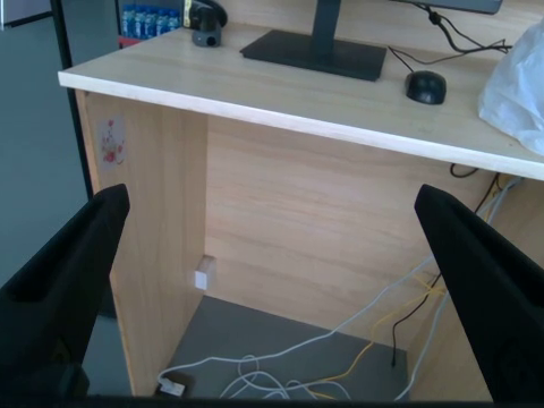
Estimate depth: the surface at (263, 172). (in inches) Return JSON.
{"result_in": 40.4}
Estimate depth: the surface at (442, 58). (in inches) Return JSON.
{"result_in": 30.1}
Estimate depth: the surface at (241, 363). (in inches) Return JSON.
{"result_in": 46.4}
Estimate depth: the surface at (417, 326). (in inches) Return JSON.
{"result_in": 46.4}
